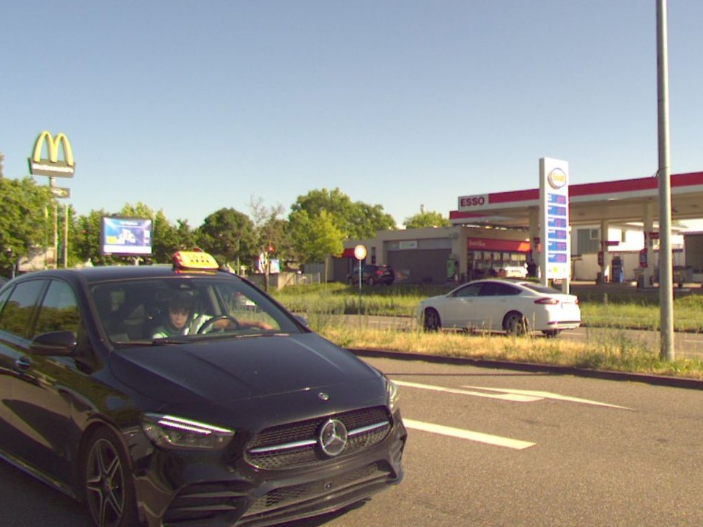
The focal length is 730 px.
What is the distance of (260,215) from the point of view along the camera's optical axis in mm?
47883

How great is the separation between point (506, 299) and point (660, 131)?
9155mm

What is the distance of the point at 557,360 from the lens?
1010cm

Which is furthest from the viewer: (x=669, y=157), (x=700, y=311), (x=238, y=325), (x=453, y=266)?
(x=453, y=266)

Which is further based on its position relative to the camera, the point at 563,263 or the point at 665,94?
the point at 563,263

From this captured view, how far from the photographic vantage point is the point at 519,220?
49284 mm

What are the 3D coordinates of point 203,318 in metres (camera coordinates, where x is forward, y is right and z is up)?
(6.25, -1.18, -0.43)

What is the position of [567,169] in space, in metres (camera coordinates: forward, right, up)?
(31.42, 9.57, 4.06)

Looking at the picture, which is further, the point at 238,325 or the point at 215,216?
the point at 215,216

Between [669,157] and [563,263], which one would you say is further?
[563,263]

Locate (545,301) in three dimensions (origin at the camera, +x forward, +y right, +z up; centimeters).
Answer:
(1721, 469, -90)

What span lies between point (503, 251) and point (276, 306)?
53594mm

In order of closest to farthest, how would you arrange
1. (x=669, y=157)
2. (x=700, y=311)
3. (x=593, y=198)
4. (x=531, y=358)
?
1. (x=669, y=157)
2. (x=531, y=358)
3. (x=700, y=311)
4. (x=593, y=198)

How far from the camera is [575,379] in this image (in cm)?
922

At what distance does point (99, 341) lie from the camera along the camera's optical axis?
15.5 feet

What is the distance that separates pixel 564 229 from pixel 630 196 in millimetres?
7364

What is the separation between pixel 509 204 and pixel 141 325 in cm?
3789

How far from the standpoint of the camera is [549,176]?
30.3 meters

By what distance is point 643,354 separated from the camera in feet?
31.5

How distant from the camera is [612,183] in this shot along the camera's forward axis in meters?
36.9

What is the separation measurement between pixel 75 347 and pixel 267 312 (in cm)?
140

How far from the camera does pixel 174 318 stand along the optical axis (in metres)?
6.17

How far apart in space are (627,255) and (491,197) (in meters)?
23.8
